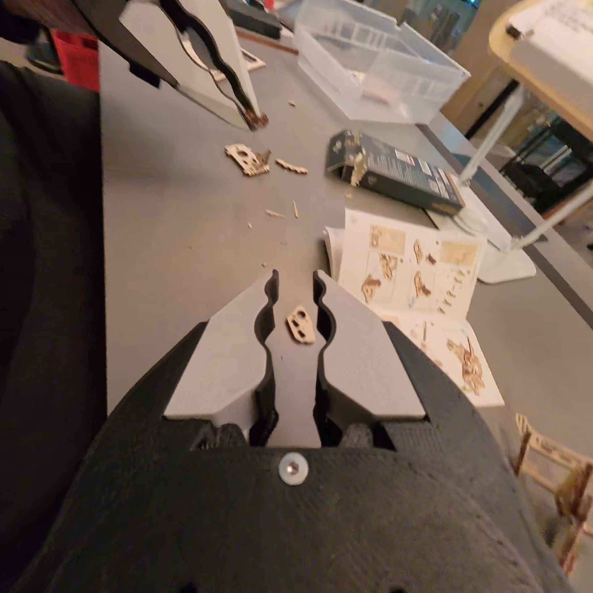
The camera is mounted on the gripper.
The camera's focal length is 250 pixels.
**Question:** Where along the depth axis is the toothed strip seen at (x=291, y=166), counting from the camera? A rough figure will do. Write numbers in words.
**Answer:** Thirty-one centimetres

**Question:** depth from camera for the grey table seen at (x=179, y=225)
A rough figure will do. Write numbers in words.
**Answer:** Twenty-two centimetres

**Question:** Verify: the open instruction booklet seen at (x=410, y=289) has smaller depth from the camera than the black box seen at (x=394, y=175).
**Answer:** Yes

